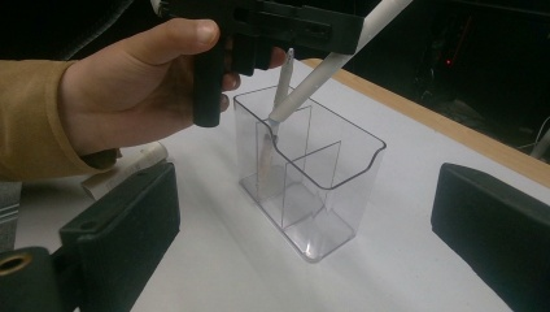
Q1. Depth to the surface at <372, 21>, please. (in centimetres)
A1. 17.5

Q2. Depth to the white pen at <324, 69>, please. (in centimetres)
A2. 19.0

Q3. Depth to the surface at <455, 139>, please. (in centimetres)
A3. 43.4

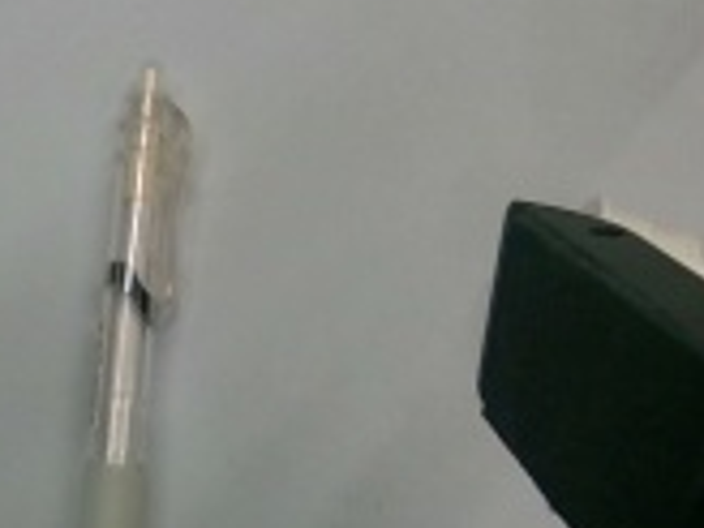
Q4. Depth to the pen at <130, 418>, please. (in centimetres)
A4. 17.8

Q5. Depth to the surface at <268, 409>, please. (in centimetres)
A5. 18.7

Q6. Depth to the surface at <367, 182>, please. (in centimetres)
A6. 21.5

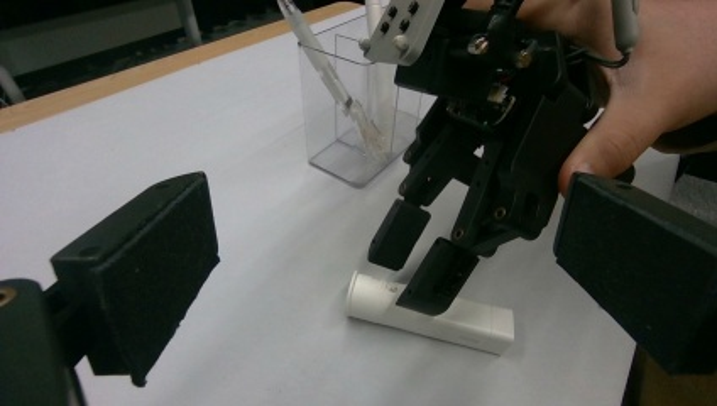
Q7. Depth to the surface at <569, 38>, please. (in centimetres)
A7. 14.8

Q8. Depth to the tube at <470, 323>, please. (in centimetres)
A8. 19.0

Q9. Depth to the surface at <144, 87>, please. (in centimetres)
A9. 41.2

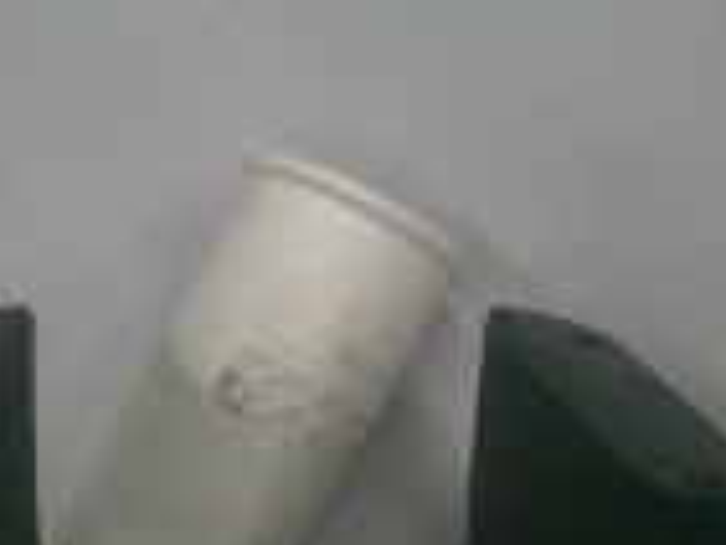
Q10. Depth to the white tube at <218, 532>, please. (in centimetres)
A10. 10.6

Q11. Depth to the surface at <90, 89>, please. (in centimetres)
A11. 14.7

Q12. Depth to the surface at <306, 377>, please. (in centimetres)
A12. 10.8

